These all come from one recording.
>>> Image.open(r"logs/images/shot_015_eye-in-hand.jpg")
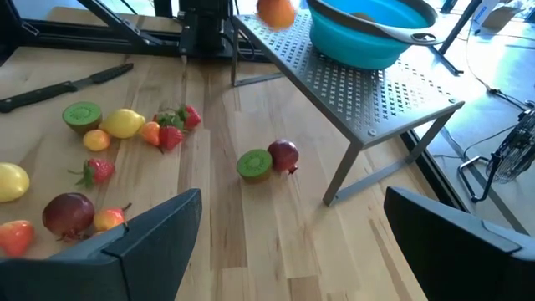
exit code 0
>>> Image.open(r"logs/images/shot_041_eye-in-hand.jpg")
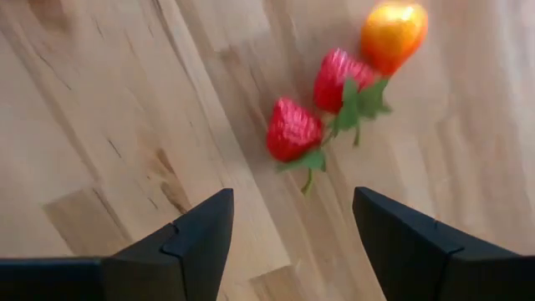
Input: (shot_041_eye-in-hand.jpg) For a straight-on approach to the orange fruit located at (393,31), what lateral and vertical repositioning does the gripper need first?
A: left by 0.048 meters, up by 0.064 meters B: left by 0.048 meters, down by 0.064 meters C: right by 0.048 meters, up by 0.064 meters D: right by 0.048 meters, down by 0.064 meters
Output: C
